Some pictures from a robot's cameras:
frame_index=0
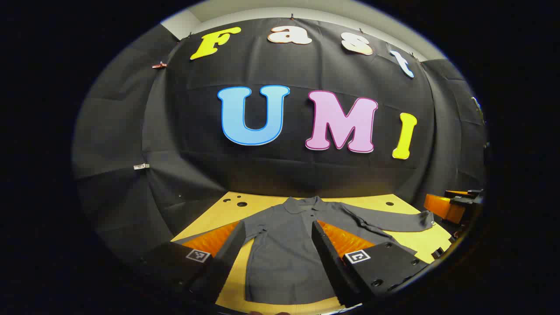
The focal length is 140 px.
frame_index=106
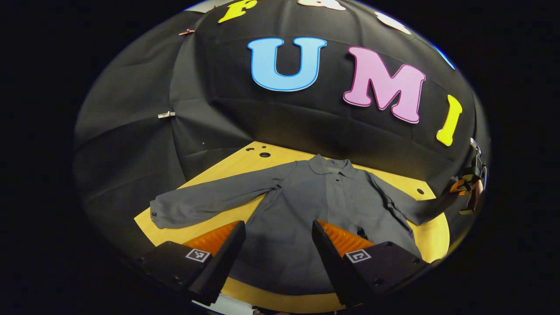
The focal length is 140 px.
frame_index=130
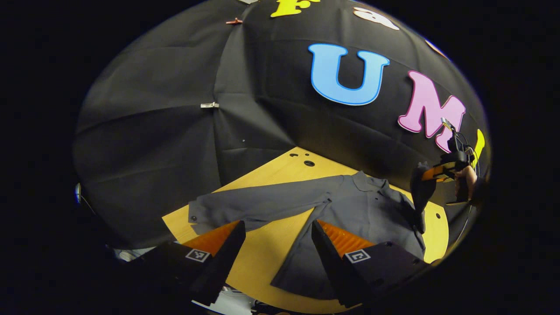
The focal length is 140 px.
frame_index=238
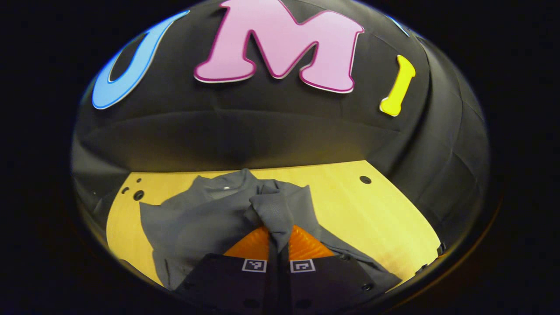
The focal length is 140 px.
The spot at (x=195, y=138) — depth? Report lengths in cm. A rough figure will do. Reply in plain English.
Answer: Maybe 29 centimetres.
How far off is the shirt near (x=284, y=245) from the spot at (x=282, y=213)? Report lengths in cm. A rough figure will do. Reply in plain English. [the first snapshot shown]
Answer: It's about 20 centimetres.
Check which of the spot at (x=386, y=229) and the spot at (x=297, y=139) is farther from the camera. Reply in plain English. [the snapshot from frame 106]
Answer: The more distant is the spot at (x=297, y=139).
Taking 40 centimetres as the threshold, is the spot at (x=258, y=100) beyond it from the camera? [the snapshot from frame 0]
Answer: Yes
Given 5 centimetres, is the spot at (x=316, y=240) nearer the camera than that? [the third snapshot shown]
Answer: No
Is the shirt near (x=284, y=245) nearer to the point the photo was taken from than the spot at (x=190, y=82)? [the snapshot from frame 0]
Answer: Yes
